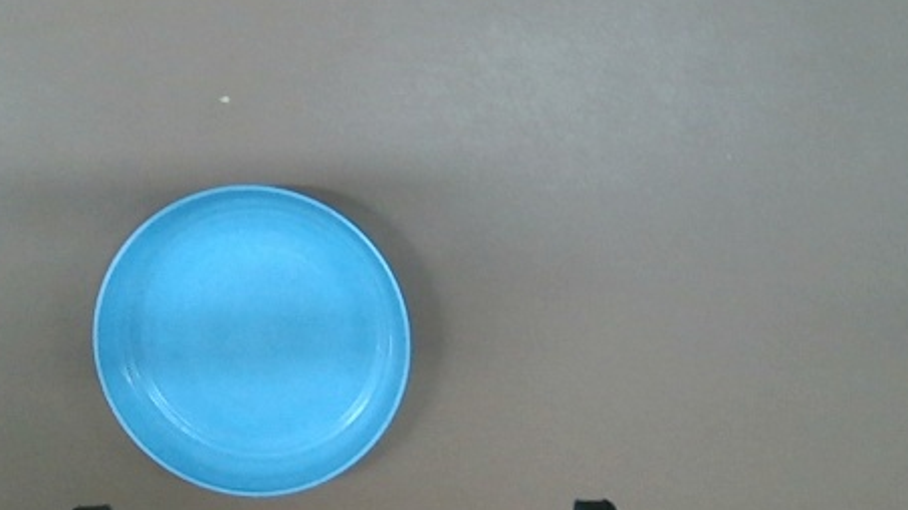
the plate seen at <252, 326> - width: 7.7 inches
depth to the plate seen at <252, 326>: 19.6 inches
